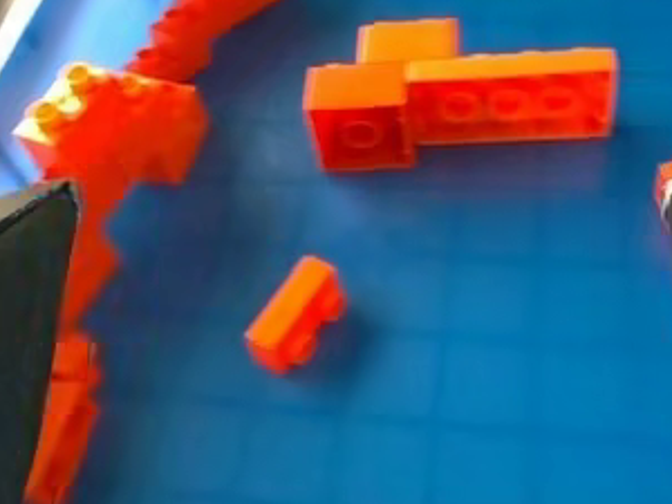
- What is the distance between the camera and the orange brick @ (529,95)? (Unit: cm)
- 25.0 centimetres.
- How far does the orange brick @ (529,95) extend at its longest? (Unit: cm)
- 5.7 centimetres.
